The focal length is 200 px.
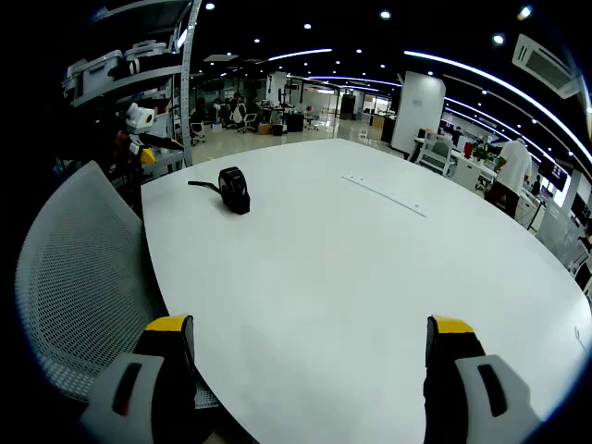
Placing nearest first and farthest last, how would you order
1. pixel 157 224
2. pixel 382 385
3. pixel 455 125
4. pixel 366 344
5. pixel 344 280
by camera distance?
pixel 382 385 → pixel 366 344 → pixel 344 280 → pixel 157 224 → pixel 455 125

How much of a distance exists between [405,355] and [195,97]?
22.897 feet

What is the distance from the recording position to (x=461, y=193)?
27.67 inches

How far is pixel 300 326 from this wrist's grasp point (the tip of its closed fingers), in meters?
0.121

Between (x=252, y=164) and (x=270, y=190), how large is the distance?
0.226 metres

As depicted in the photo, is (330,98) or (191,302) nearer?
(191,302)

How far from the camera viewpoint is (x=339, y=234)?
38.4cm

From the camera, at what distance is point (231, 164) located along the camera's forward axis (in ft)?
2.189

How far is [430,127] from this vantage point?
416.0cm

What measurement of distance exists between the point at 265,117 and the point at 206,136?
1632mm

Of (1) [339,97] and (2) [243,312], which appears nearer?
(2) [243,312]

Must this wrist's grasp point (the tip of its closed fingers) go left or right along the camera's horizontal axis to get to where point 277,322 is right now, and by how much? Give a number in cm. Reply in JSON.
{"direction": "left", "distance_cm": 3.7}

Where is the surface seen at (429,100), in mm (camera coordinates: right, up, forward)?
(3566, 3586, 3823)

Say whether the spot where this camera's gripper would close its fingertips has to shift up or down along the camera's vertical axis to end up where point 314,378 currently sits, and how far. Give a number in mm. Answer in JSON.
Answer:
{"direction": "down", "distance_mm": 109}

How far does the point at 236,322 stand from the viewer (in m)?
0.221

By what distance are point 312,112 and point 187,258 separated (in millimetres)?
6245

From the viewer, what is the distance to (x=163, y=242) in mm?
318

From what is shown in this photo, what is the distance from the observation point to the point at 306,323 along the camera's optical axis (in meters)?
0.231

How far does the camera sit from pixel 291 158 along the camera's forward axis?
0.753 m

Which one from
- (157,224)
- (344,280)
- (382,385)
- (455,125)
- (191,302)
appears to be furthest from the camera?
(455,125)

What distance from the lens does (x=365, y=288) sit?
28.3cm

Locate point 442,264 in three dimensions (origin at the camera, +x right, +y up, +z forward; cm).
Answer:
(29.0, -7.8, 33.0)

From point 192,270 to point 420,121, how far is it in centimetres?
614.4

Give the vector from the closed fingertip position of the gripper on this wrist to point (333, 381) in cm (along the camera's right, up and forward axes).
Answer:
(3.0, -11.3, 4.3)

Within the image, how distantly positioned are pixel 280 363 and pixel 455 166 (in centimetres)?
340.2

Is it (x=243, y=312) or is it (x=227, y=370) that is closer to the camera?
(x=227, y=370)

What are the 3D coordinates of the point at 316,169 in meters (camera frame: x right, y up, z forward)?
(0.046, 0.201, 0.668)
